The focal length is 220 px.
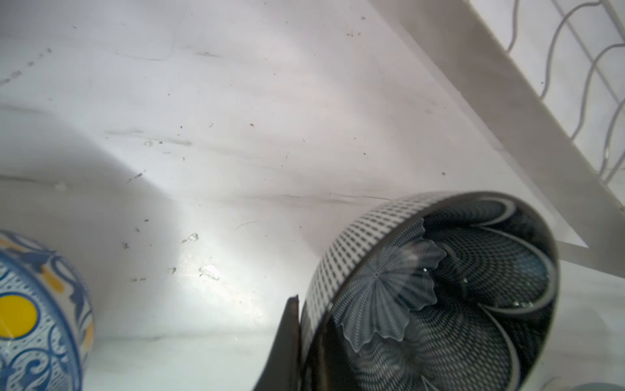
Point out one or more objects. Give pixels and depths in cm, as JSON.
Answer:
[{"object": "dark navy bowl", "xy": [439, 287], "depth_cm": 12.3}]

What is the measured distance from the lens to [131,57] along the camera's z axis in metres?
0.122

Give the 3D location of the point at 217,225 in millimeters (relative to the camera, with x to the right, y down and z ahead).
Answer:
(-56, 24, 141)

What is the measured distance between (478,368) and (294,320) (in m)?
0.101

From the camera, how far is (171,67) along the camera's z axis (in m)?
0.127

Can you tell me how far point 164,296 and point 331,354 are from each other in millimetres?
124

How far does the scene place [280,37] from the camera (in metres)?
0.138

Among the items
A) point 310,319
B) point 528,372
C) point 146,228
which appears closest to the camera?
point 310,319

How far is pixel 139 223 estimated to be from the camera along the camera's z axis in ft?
0.430

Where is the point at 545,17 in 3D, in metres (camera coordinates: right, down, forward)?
(0.202, -0.131, 0.182)

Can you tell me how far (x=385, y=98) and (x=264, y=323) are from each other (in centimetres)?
17.4

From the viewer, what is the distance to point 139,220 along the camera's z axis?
0.131 meters

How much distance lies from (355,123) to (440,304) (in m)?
0.115

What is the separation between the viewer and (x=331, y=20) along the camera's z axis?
0.144m

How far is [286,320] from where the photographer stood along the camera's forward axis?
77 mm

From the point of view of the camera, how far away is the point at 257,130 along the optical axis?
0.460 feet

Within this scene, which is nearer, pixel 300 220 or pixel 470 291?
pixel 470 291

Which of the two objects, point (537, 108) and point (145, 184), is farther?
point (145, 184)
